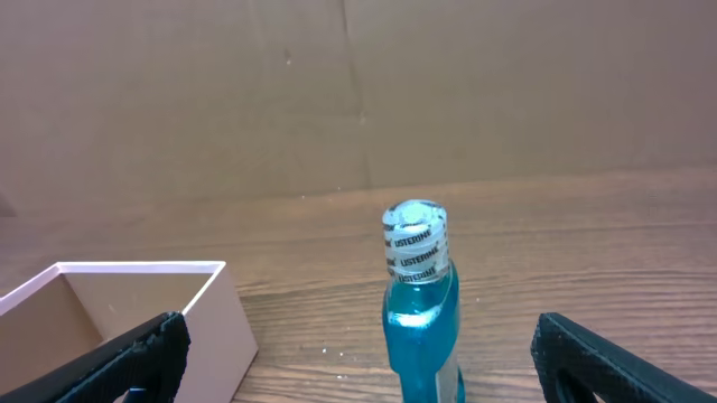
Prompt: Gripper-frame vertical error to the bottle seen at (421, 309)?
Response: down 0.039m

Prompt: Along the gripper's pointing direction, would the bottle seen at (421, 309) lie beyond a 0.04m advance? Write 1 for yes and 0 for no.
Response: 1

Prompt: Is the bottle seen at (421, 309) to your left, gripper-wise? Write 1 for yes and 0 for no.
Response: 0

